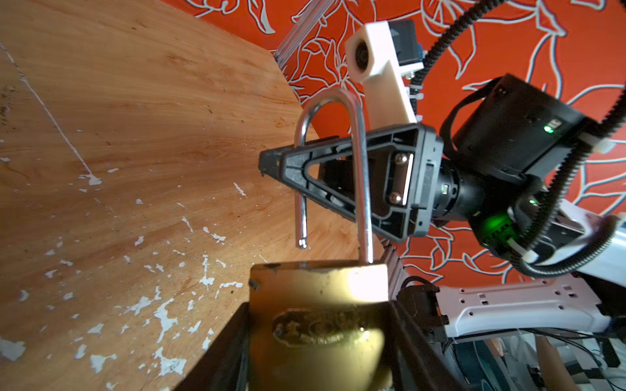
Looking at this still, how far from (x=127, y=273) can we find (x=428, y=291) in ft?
1.398

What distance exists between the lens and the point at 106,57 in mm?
308

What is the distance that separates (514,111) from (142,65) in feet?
1.558

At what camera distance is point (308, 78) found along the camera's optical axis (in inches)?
30.30

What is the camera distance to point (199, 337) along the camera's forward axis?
23.8 centimetres

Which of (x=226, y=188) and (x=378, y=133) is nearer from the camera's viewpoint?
(x=378, y=133)

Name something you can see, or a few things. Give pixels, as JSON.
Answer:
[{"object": "brass padlock", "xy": [318, 305]}]

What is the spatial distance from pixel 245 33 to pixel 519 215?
0.744m

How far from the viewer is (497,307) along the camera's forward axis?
332 millimetres

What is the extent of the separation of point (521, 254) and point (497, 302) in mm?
208

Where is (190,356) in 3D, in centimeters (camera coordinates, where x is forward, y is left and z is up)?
(22.5, 13.2, -16.2)

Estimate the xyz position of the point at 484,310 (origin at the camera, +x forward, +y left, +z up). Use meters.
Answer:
(0.336, -0.255, -0.175)

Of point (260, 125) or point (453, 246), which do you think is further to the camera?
point (453, 246)

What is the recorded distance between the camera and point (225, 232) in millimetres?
317

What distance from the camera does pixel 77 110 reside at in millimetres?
253

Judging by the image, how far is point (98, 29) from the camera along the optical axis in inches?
12.52

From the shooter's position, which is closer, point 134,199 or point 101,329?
point 101,329

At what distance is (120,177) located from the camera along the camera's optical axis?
25.4cm
